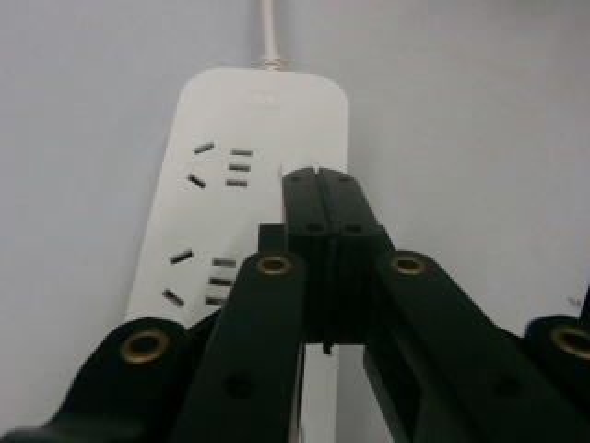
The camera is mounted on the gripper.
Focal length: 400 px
Give the depth of the surface at (526, 233) relative to the camera. (in inches) No need to be exact. Number only.
7
I'm checking: the surface at (476, 50) further than 20 in from the camera?
No.
Depth reading at the surface at (515, 117)? (in inches) No need to be exact. Number only.
8
How far do you reckon the surface at (35, 183) is from the surface at (476, 50)? (in inches) No need to be exact. Number only.
9
